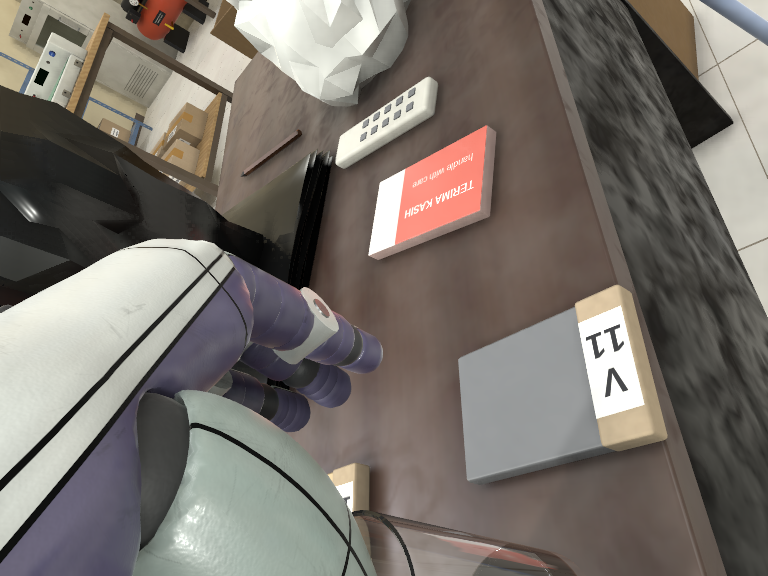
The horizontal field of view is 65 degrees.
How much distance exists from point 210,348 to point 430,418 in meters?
0.298

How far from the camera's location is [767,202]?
1016mm

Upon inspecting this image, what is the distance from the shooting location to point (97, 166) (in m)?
0.504

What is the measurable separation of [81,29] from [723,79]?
571.2 cm

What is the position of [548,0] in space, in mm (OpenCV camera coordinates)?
(163, -284, 599)

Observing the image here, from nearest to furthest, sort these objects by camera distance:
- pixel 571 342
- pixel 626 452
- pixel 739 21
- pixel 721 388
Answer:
pixel 626 452 → pixel 571 342 → pixel 721 388 → pixel 739 21

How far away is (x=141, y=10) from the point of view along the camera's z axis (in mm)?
5402

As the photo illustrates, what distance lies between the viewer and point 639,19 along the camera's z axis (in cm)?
93.1

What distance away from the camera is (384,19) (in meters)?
0.563

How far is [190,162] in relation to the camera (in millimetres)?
3071

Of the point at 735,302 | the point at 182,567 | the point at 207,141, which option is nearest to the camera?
the point at 182,567

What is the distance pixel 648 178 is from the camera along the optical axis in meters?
0.546

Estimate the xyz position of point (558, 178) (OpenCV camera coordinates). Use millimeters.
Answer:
(107, -67, 372)

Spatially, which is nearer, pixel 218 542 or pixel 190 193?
pixel 218 542

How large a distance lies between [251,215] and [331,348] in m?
0.533

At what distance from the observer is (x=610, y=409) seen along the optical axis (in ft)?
0.907

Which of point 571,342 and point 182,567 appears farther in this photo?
point 571,342

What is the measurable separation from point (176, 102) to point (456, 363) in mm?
5386

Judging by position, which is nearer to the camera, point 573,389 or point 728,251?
point 573,389

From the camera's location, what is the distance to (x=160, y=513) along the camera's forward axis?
75 millimetres

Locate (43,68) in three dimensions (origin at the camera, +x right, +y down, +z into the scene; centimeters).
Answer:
(-159.1, -102.5, 283.1)

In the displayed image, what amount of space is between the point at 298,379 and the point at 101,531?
13.3 cm

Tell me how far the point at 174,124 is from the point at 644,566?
3.383m
